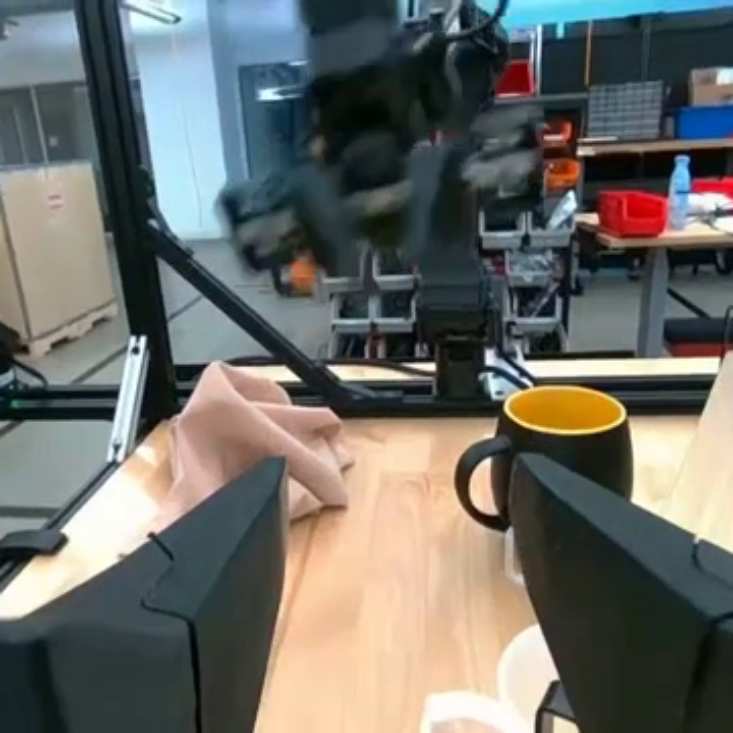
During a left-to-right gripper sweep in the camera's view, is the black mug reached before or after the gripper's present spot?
After.
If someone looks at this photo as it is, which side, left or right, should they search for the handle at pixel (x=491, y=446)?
Right.
